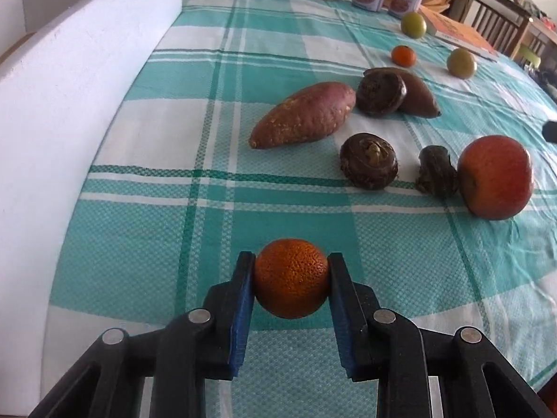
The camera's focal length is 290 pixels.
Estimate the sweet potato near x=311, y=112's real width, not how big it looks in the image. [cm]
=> Just about 3.6cm.
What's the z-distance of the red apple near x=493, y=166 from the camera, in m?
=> 0.170m.
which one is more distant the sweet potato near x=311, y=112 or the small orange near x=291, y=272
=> The sweet potato, it's more distant.
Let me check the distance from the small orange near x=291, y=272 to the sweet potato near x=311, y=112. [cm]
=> They're about 12.3cm apart.
